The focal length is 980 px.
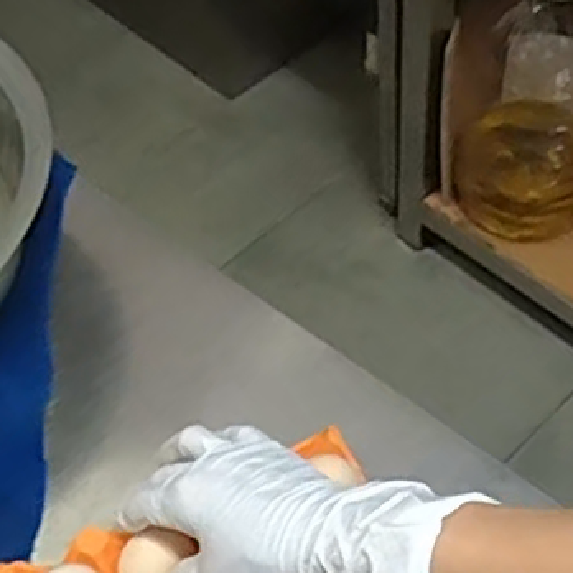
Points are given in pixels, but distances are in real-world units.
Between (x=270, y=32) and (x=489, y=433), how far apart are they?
36.98 inches

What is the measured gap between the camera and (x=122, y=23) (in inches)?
81.52

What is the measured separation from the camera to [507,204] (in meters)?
1.488

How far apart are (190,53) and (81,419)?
1562 mm

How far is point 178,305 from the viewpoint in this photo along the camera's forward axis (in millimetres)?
673

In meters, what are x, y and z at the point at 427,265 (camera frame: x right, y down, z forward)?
(0.239, -0.034, 1.663)

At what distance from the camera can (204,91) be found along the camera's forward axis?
6.156ft

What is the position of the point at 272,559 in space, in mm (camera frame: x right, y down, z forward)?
(-6, 118, 420)

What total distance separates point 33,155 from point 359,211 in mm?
1070

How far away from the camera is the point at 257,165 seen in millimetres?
1696

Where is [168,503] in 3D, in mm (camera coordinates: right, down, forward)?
(-55, 103, 464)

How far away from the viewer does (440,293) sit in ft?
5.458

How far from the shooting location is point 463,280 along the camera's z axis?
1.641 m

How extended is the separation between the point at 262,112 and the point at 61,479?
1353 millimetres

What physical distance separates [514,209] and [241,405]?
958 mm

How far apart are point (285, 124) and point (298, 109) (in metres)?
0.037

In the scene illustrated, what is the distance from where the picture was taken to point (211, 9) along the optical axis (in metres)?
1.970

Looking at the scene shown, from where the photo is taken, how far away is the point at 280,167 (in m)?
1.697
